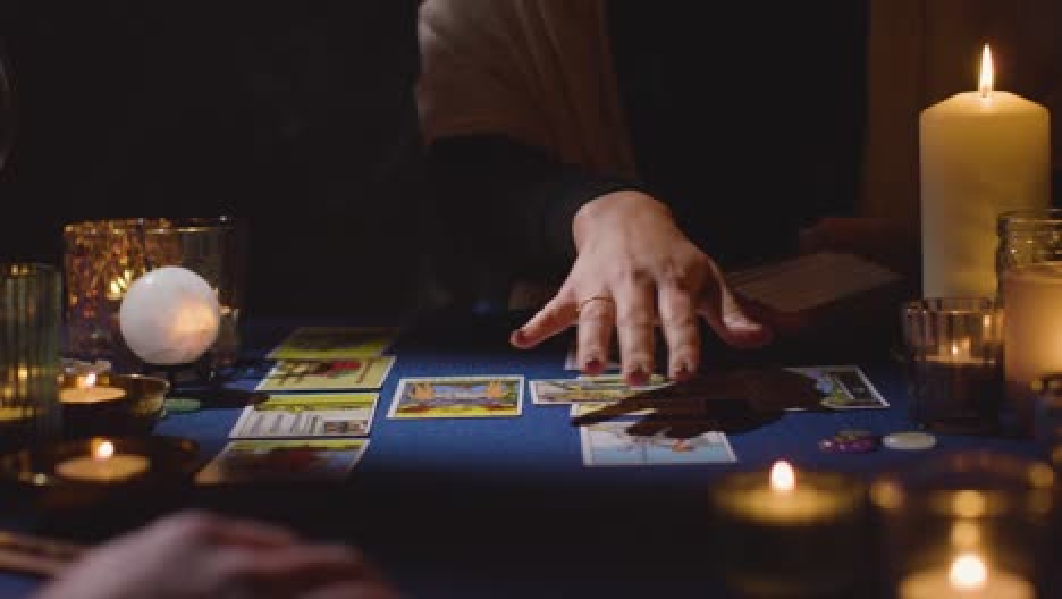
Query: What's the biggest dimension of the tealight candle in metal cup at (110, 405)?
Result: 0.07 meters.
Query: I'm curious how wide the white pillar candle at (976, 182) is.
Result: 0.10 meters.
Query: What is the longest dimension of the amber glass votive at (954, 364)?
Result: 0.09 meters.
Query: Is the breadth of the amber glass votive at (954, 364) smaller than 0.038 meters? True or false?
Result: False.
